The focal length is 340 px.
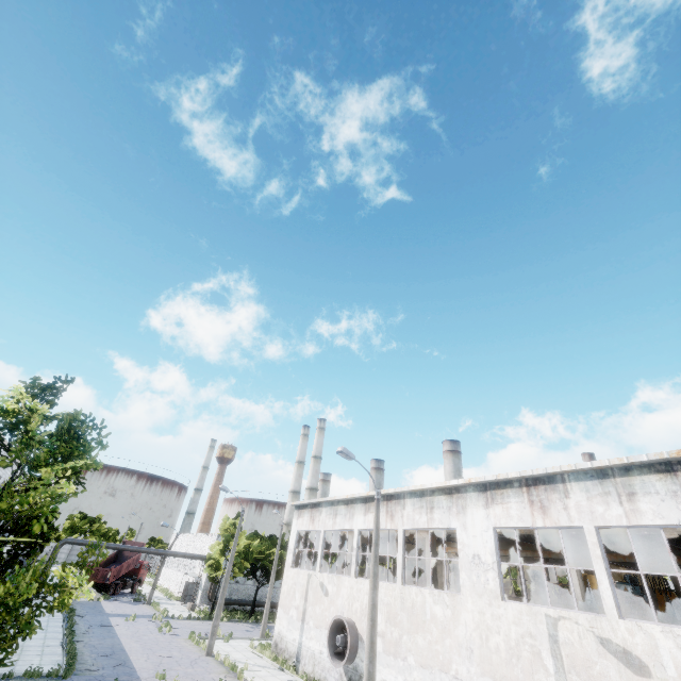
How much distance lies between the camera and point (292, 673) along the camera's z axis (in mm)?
20875

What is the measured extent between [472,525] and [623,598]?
882cm

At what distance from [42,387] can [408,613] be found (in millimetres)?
18411

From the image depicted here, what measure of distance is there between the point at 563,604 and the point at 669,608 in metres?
6.80

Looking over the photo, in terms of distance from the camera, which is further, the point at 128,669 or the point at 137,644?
the point at 137,644

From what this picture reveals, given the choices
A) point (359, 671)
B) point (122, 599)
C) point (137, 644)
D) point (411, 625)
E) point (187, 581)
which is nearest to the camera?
point (411, 625)

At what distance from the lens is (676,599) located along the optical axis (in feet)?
62.3

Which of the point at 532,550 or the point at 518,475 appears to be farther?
the point at 532,550

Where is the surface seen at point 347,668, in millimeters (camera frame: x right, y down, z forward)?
(375, 17820, 18484)

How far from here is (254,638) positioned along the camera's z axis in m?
26.2

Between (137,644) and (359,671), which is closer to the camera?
(359,671)

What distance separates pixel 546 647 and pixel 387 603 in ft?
27.2

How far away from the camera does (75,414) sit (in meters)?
9.84

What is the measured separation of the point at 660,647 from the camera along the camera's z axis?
9.91 m

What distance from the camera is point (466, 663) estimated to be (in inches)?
546

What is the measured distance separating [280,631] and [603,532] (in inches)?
885

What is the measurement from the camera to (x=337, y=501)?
25062 millimetres

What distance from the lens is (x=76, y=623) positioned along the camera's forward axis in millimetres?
26594

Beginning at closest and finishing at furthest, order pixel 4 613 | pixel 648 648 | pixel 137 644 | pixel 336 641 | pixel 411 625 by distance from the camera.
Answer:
pixel 4 613 → pixel 648 648 → pixel 411 625 → pixel 336 641 → pixel 137 644

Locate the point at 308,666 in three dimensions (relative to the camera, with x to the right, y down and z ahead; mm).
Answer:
(-1993, 20024, 20906)

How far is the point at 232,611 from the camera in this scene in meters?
40.2

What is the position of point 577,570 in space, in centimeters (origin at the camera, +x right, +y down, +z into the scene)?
(1012, 985, 1455)

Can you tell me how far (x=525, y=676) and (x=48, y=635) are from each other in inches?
1138
